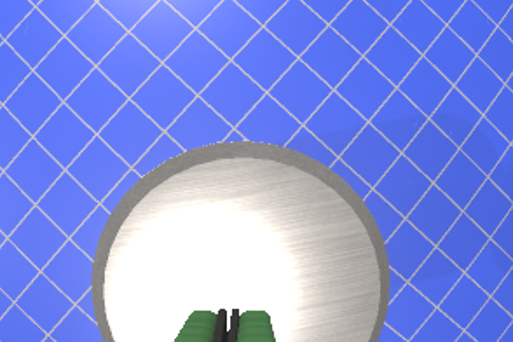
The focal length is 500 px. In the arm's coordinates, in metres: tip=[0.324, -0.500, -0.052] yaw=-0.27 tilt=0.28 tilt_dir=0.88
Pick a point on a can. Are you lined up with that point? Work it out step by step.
Can: pixel (245, 259)
Where the gripper would land: (228, 310)
Gap right in the picture ≈ 0.004 m
Gap up in the picture ≈ 0.012 m
Picture right, in the arm's axes = (cos(yaw), sin(yaw)) = (cos(-0.27), sin(-0.27)) = (0.964, -0.267)
Picture up, in the arm's axes = (-sin(yaw), cos(yaw)) = (0.267, 0.964)
Move = gap right × picture right + gap up × picture up = 0.004 × (0.964, -0.267) + 0.012 × (0.267, 0.964) = (0.007, 0.011) m
New position = tip + move = (0.324, -0.500) + (0.007, 0.011) = (0.331, -0.489) m
Length of the move = √(0.007² + 0.011²) = 0.013 m
Lined up (within 0.02 m)? 0.013 < 0.02, so yes
